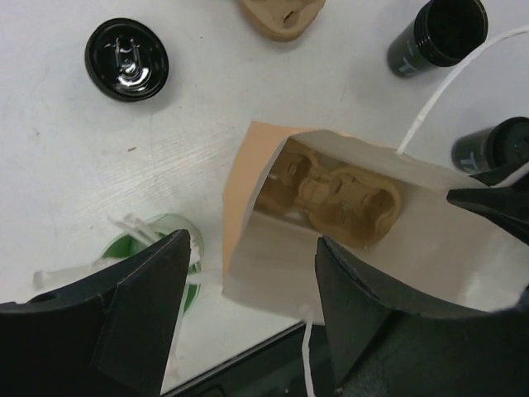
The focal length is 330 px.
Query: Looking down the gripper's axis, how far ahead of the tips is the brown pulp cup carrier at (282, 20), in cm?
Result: 41.3 cm
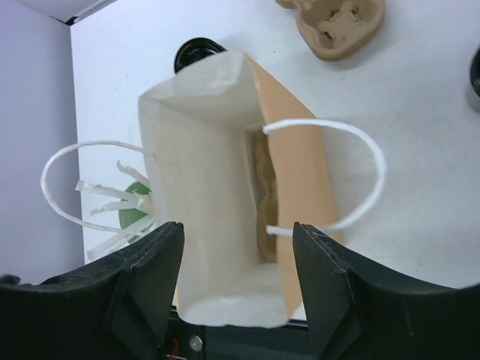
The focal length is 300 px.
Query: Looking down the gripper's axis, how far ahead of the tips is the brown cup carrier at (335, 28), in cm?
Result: 37.5 cm
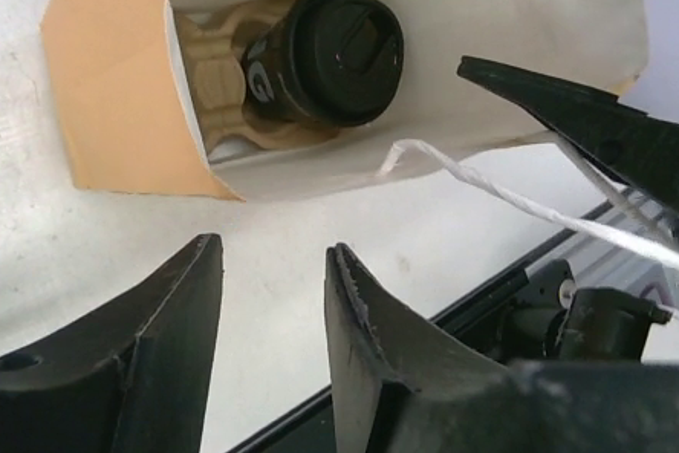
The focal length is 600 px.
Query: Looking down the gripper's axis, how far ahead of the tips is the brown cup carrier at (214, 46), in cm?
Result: 25.2 cm
